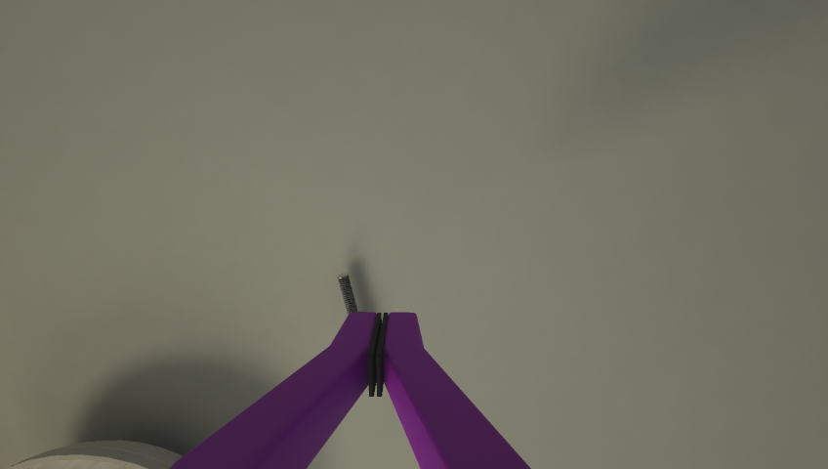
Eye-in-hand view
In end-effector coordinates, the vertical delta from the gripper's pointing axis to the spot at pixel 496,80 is 84 mm up.
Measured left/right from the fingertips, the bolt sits 25 mm left.
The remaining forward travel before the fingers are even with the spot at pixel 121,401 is 72 mm.
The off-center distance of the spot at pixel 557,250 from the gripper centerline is 85 mm right.
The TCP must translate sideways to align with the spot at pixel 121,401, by 162 mm left.
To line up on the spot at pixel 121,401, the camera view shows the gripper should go down.
